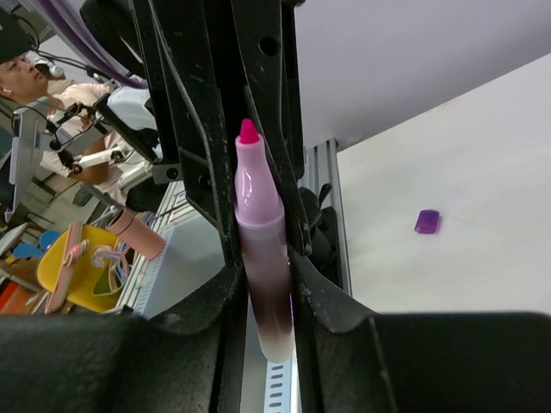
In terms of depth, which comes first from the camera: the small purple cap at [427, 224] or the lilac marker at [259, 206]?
the lilac marker
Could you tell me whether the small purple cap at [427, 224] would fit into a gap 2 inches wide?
yep
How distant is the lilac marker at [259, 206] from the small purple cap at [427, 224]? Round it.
41 centimetres
